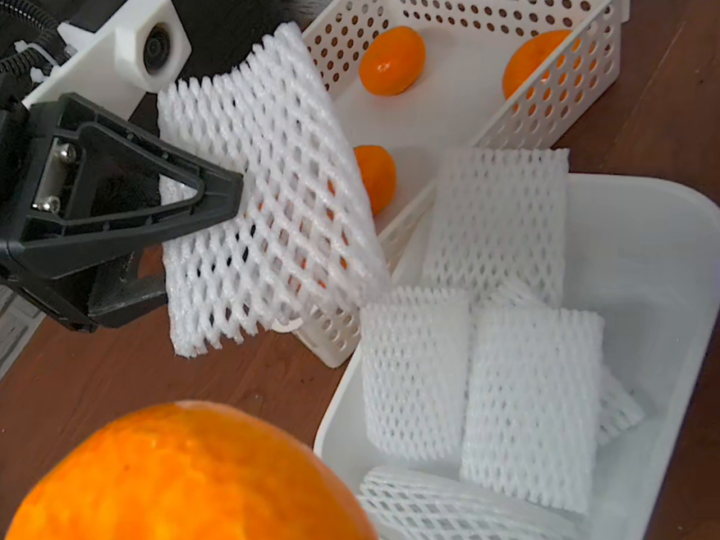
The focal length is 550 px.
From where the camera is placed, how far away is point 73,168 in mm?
197

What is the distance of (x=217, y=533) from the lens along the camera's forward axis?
0.065 m

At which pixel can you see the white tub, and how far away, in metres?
(666,432), 0.296 metres

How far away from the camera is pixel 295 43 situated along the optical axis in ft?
0.683

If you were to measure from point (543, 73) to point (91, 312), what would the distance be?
13.44 inches

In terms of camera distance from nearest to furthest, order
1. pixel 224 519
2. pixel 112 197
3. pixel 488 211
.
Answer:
pixel 224 519 < pixel 112 197 < pixel 488 211

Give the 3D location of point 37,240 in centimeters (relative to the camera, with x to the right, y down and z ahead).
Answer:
(-11.2, -1.1, 17.3)

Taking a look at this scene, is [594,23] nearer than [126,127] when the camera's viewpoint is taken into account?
No

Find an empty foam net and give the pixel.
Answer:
(266, 179)

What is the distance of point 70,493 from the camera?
0.221 feet

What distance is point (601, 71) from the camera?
1.582 feet

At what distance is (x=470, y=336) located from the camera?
13.84 inches

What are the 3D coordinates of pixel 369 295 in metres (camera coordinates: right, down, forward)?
(0.001, 0.008, 0.191)

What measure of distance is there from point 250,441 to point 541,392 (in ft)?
0.912

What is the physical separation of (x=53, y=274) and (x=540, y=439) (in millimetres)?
261

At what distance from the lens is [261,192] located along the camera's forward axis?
0.196m

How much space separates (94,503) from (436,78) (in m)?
0.554

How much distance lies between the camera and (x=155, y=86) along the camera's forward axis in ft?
0.801

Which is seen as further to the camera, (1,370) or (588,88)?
(1,370)
